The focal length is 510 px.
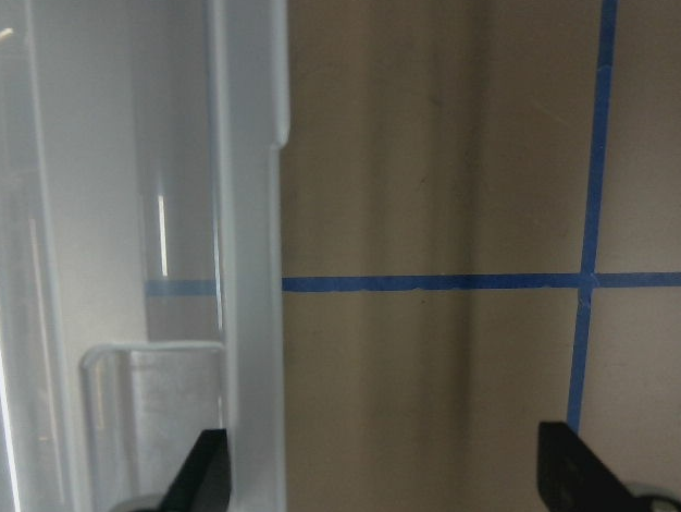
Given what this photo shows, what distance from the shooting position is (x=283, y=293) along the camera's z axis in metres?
0.32

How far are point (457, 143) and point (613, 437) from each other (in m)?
0.24

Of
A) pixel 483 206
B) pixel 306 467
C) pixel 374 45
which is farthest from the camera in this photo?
pixel 306 467

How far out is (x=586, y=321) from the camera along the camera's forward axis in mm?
339

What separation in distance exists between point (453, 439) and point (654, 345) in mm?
153

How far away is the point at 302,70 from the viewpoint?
11.75 inches

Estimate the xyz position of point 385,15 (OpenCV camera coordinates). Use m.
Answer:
(0.027, -0.141, 0.297)

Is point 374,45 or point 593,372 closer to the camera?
point 374,45

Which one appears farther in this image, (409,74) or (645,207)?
(645,207)

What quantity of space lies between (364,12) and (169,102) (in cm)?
12.6

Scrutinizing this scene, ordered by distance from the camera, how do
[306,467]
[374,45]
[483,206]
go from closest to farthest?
1. [374,45]
2. [483,206]
3. [306,467]

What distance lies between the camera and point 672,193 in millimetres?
328

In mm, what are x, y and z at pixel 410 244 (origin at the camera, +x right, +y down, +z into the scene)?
(45, -7, 321)

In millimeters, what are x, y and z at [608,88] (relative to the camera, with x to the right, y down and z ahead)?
(167, -104, 313)

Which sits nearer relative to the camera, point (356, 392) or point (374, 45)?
point (374, 45)

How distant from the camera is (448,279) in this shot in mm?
327

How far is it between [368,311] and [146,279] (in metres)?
0.14

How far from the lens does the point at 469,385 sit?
13.43 inches

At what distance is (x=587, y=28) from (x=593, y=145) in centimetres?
7.0

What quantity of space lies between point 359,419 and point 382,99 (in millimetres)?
208

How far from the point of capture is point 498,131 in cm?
31.3

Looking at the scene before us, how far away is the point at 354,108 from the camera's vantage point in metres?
0.30

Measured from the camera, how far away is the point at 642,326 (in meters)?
0.34
